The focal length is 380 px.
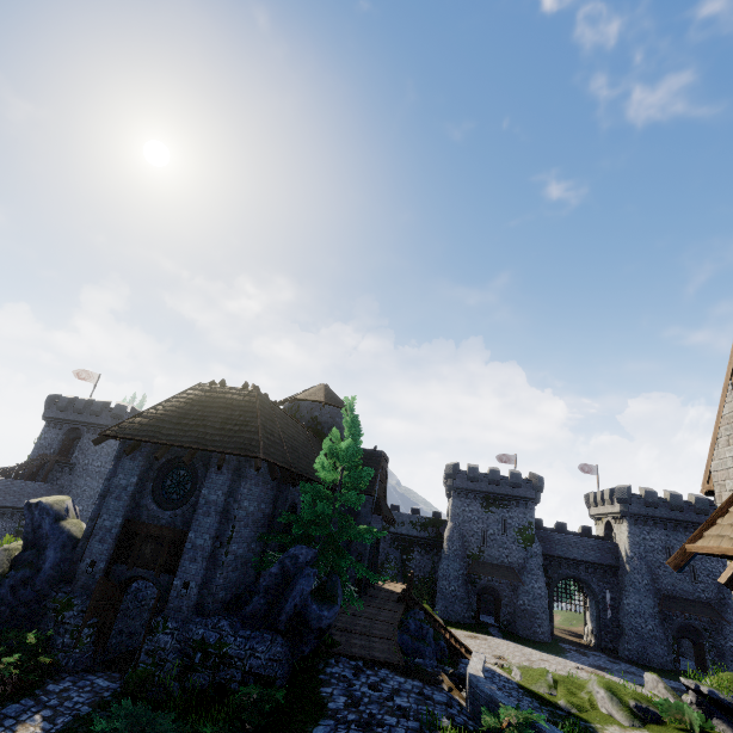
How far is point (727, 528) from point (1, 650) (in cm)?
1734

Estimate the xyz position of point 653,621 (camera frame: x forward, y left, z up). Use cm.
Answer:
(3928, -2967, -2653)

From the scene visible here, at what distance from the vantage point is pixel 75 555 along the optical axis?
47.0 feet

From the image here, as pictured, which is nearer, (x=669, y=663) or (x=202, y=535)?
(x=202, y=535)

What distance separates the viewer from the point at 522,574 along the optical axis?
1705 inches

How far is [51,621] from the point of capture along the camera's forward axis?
512 inches

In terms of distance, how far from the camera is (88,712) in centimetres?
1063

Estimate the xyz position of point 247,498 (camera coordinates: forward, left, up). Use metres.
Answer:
(14.57, 4.51, -5.06)

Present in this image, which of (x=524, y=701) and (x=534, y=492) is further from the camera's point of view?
(x=534, y=492)

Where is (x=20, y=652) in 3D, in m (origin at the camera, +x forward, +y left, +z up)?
(11.48, 10.24, -8.52)

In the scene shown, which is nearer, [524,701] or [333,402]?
[524,701]

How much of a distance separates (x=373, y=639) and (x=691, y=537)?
13214 mm

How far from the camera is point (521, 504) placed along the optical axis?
46360 millimetres

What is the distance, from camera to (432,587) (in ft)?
154

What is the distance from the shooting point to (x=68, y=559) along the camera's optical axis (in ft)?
47.3

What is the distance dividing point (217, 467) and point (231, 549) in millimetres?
2920

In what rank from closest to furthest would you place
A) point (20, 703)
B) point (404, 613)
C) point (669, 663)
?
point (20, 703), point (404, 613), point (669, 663)

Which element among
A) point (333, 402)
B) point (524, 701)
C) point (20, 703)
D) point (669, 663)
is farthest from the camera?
point (669, 663)

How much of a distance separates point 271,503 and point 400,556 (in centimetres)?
3787

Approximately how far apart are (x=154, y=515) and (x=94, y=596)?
2.88 metres

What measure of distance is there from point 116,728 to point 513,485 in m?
44.8

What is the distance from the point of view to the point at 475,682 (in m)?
11.0

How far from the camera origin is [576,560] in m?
45.6
